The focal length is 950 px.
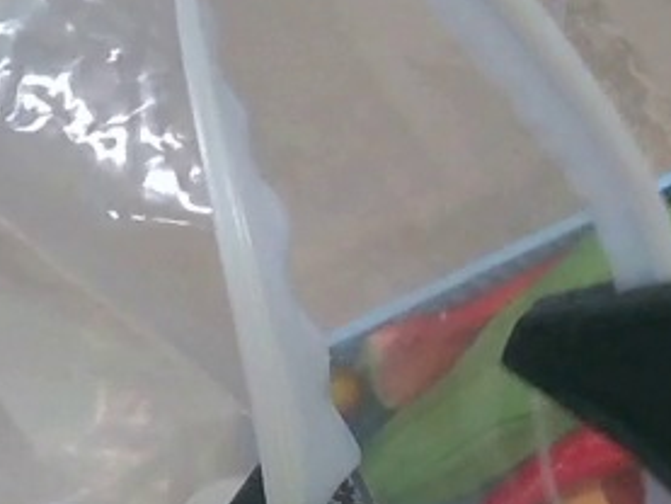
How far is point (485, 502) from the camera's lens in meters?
0.400

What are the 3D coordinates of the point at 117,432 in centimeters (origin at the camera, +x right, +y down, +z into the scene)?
(-9.2, 7.7, 39.8)

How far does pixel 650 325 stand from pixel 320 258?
12.66 inches

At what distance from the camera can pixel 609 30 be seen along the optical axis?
0.629 meters

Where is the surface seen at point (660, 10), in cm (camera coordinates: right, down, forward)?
(22.8, -16.8, 66.1)

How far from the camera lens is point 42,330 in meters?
0.404

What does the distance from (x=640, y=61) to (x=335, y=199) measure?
267 mm

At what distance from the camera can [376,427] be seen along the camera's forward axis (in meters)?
0.394

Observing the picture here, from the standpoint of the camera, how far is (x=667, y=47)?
650 millimetres

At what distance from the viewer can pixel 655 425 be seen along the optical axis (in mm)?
163

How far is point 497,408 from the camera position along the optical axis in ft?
1.276

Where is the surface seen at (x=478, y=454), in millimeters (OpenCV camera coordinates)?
(59, 84, 386)

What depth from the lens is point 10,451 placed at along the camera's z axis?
0.380 meters

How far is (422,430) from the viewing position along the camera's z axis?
38.5 centimetres
